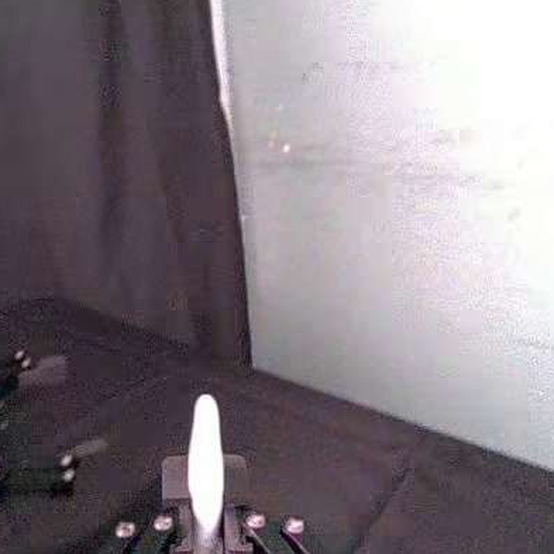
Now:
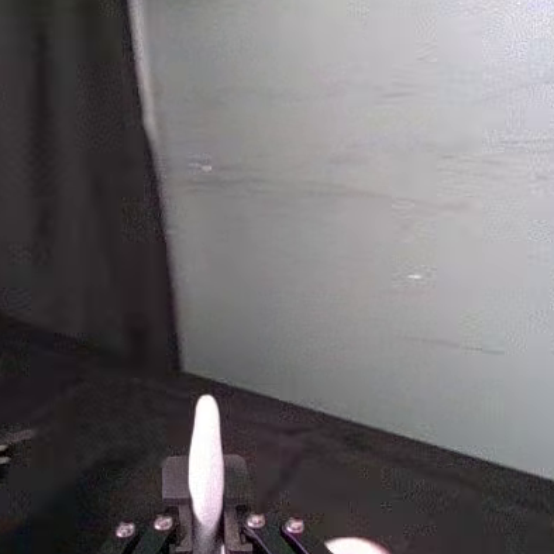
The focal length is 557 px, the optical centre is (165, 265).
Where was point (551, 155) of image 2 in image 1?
out of view
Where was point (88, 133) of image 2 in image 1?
[159, 112]
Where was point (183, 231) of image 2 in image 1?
[258, 218]
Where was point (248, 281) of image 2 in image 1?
[329, 273]
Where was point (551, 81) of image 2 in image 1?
out of view
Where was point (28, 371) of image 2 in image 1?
[95, 366]
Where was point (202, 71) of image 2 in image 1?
[285, 42]
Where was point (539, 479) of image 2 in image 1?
out of view
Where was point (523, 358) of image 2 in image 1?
out of view
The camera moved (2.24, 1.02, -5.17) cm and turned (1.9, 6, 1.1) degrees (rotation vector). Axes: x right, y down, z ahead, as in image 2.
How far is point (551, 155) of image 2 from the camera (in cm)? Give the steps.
Match in image 1: out of view, so can't triangulate
Estimated depth ≈ 60.5 cm
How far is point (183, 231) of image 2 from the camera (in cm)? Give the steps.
Match in image 1: (258, 218)
Lens distortion: small
Corrected for the turn = (258, 218) rotated by (-1.9, -6, -1.1) degrees = (198, 236)
Shift in x = 198 − 183 = 15 px
Pixels from centre = 198 − 165 = 33 px
Depth = (focal length × move right − pixels from centre × move ahead) ÷ shift = (557 × 2.24 − 33 × (-5.17)) ÷ 15 = (1247.68 − (-170.61)) ÷ 15 = 1418.29 ÷ 15 = 94.6 cm
